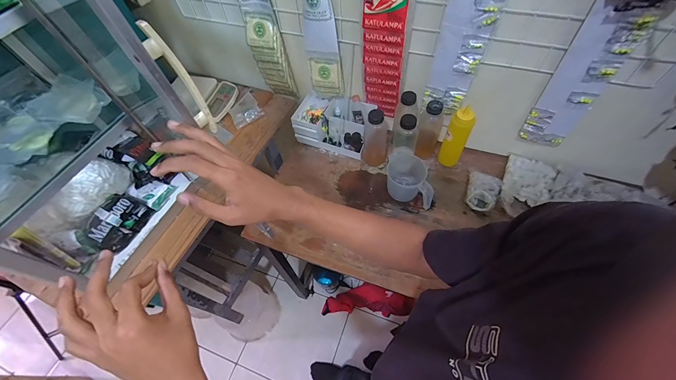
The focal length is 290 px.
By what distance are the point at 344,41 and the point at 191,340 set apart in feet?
2.36

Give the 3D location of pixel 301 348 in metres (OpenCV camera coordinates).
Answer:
(-0.161, 0.697, 1.286)

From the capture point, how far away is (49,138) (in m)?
0.54

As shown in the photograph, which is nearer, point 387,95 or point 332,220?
point 332,220

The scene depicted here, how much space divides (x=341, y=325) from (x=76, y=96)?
1.20 metres

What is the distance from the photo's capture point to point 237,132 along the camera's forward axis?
85.3 centimetres

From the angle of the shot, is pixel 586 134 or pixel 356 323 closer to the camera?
pixel 586 134

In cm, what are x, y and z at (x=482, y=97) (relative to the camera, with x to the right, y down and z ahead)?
(37.5, -24.1, 75.7)

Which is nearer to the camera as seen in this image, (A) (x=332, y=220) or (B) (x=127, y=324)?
(B) (x=127, y=324)

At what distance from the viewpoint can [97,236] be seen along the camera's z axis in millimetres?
610

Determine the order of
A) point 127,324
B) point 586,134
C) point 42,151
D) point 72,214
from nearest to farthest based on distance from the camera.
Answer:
point 127,324
point 42,151
point 72,214
point 586,134

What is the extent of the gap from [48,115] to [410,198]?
82.7 cm

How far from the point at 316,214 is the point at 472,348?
21.8 cm

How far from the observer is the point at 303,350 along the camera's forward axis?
4.192 ft

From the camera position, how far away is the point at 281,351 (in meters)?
1.28

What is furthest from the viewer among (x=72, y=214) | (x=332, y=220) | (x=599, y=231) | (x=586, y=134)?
(x=586, y=134)

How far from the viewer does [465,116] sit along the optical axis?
71.9cm

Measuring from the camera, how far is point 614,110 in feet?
2.08

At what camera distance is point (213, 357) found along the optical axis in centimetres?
124.9

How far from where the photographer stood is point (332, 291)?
135.9 cm

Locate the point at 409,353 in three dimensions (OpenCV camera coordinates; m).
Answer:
(0.092, 0.212, 0.377)

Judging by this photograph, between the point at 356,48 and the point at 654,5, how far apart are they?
1.755 feet

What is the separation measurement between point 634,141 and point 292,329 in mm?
1338
